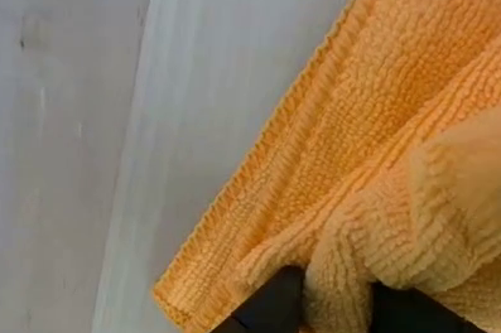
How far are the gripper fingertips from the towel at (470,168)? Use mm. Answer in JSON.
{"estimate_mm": 45}

